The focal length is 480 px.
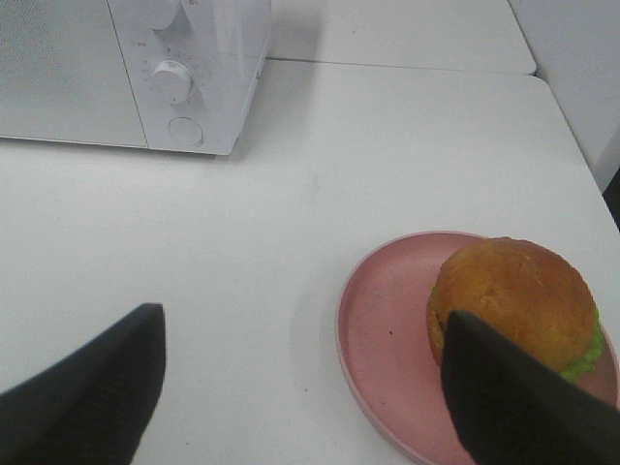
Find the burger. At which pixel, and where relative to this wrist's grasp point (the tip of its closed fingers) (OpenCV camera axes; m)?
(513,301), offset (0.125, 0.022, 0.179)

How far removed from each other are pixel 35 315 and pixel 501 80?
61.3cm

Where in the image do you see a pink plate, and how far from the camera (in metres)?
(387, 339), 0.388 metres

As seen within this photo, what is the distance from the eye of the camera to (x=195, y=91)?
1.544ft

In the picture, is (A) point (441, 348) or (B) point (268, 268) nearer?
(A) point (441, 348)

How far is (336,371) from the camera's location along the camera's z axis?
376 millimetres

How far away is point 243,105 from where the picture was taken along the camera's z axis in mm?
546

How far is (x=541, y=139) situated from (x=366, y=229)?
0.262m

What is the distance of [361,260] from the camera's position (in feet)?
1.346

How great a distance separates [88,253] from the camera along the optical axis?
0.452 m

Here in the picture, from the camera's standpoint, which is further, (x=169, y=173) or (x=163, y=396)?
(x=169, y=173)

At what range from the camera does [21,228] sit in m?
0.474

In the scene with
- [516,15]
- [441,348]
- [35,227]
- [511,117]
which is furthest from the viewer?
[516,15]

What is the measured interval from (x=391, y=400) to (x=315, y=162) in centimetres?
27.8

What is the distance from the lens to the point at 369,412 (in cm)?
32.7

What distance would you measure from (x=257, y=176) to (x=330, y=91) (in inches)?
7.40

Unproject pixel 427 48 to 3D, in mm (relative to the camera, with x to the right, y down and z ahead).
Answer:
(174, -245, 719)

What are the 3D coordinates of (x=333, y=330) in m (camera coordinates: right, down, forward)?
(0.020, 0.096, 0.400)

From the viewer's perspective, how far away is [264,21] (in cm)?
64.7
